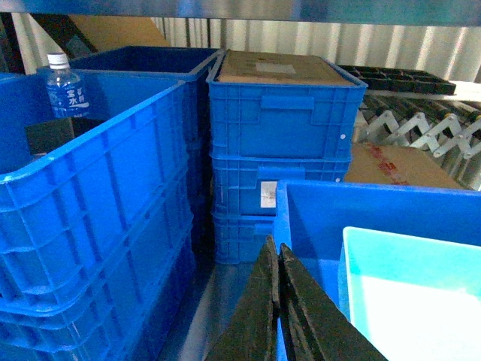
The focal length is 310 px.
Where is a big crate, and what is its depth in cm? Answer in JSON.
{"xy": [261, 120], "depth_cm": 60.6}
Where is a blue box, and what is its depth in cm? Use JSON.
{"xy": [244, 180], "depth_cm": 66.7}
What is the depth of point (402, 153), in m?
1.017
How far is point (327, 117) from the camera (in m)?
0.611
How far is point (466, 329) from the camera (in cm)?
46.4
